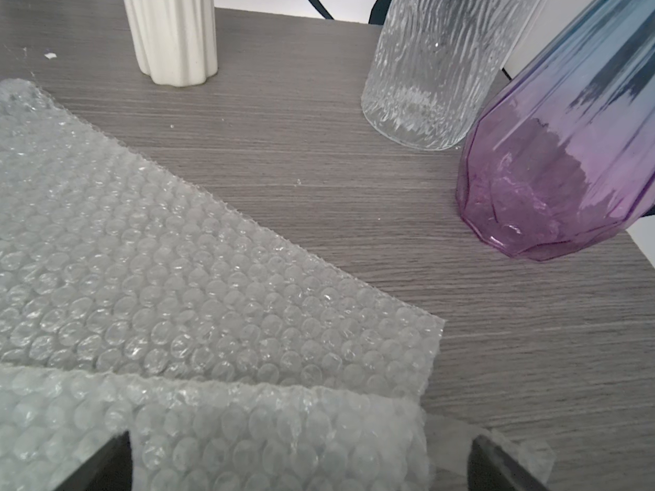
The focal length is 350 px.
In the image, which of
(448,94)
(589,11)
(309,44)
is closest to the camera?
(589,11)

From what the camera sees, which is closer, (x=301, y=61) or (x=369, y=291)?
(x=369, y=291)

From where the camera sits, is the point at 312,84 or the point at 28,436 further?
the point at 312,84

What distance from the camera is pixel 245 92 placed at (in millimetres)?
263

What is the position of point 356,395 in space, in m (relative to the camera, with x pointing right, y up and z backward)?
(0.011, -0.055, -0.140)

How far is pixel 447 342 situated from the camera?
0.550 ft

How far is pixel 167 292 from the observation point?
0.152m

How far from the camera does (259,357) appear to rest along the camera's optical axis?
0.142m

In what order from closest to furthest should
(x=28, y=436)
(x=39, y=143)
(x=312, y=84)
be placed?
1. (x=28, y=436)
2. (x=39, y=143)
3. (x=312, y=84)

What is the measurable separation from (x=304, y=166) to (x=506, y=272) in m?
0.131

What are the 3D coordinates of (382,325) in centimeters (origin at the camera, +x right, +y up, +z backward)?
(2.4, -3.4, -16.1)

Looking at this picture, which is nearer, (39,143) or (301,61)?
(39,143)

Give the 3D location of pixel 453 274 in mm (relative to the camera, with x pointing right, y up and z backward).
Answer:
(67, -14, -193)

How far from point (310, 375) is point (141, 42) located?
0.230m

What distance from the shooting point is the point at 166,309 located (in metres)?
0.147

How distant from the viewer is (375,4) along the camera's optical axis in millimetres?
401

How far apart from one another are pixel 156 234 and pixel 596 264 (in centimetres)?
24.9

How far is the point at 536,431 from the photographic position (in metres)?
0.152

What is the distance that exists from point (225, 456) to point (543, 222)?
0.586 feet

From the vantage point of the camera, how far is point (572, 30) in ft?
0.522

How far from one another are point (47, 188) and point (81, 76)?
0.370 feet

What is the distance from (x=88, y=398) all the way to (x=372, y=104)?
0.233m

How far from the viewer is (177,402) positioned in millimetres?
125
